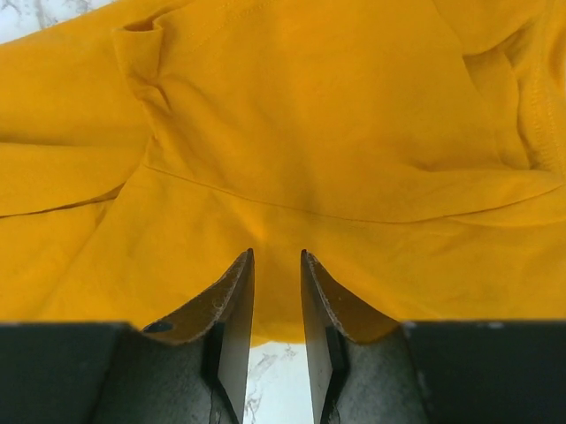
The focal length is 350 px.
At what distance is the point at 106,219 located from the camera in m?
0.189

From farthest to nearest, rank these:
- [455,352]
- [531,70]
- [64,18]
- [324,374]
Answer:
[64,18]
[531,70]
[324,374]
[455,352]

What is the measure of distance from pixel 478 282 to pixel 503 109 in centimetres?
9.1

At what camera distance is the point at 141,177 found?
0.185 meters

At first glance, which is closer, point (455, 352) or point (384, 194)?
point (455, 352)

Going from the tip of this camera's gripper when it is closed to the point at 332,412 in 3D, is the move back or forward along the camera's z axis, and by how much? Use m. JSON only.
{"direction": "back", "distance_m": 0.079}

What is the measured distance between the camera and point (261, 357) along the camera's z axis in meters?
0.197

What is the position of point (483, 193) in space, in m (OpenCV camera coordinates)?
(0.104, -0.010, 0.177)

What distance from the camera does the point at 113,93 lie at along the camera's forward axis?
188 mm

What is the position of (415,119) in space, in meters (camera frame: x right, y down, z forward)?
(0.069, -0.048, 0.177)

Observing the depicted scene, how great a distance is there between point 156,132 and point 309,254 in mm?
108

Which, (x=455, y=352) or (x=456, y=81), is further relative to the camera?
(x=456, y=81)

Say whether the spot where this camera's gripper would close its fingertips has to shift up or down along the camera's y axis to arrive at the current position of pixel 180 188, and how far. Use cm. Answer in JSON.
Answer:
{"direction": "up", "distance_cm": 3.4}

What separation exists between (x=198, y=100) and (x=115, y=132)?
0.050 m

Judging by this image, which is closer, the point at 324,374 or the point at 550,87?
the point at 324,374

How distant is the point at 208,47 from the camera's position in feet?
0.601

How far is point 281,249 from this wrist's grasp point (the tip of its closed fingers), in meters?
0.035

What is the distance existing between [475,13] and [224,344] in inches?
7.77

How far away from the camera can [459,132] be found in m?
0.176

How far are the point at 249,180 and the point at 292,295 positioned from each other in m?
0.065

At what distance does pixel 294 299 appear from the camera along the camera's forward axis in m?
0.184

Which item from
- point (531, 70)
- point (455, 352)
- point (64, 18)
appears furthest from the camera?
point (64, 18)

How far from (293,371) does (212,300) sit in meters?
0.127

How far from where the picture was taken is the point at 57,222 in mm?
193

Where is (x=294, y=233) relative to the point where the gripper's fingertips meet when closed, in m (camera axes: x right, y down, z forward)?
(0.009, -0.010, 0.036)

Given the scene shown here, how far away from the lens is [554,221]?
0.177m

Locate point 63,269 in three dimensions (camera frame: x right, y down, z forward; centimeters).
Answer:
(-12.4, 3.2, 19.4)
